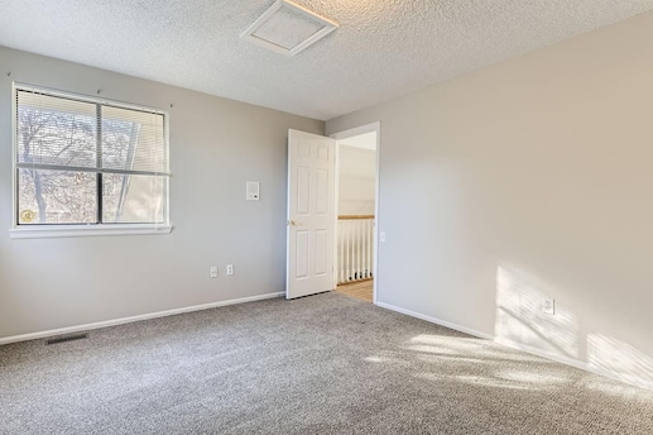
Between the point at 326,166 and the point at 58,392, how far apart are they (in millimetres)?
3589

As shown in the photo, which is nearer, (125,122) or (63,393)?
(63,393)

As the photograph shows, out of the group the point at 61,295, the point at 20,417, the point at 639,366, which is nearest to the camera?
the point at 20,417

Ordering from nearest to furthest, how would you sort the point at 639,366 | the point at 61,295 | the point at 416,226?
the point at 639,366 < the point at 61,295 < the point at 416,226

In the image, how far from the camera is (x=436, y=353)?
2.75 meters

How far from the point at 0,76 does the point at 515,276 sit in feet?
15.0

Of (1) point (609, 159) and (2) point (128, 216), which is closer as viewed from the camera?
(1) point (609, 159)

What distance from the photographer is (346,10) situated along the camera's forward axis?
7.12 feet

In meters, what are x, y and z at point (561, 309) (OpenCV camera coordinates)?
(1.79, 0.70, 2.69)

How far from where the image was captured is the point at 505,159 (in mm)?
2994

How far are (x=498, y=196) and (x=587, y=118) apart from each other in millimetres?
824

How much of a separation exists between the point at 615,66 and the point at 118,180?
13.6ft

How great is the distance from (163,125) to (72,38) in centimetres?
108

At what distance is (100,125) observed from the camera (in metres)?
3.02

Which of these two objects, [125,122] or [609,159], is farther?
[125,122]

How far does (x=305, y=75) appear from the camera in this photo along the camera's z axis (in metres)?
3.19

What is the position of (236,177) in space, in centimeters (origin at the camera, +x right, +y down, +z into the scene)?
(-109, -48, 395)

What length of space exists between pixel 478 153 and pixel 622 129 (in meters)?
0.97

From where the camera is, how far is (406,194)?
3765 millimetres

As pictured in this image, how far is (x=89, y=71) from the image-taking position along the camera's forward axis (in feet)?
9.62

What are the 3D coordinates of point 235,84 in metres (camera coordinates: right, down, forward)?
(-0.96, -1.39, 3.40)

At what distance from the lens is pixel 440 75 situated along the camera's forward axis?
3.26m

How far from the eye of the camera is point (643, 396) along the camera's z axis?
2.23m
